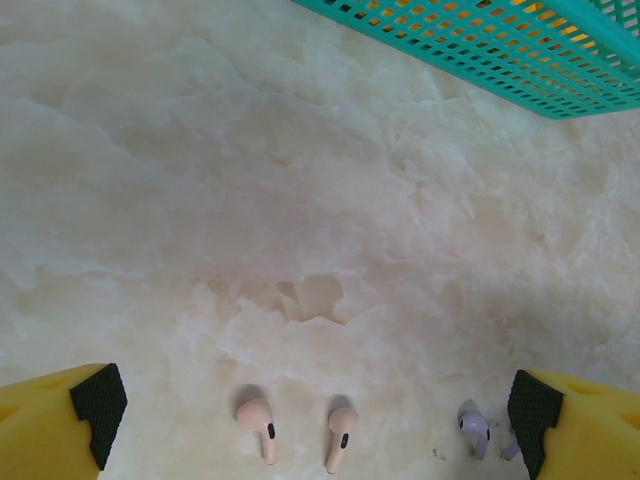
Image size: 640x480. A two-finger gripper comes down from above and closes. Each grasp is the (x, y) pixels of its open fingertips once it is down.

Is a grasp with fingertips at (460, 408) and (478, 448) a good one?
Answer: No

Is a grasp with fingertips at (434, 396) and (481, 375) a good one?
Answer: No

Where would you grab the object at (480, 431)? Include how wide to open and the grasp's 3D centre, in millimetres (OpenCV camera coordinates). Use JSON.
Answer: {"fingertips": [[455, 469], [480, 383]], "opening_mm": 56, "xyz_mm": [100, 118, 252]}

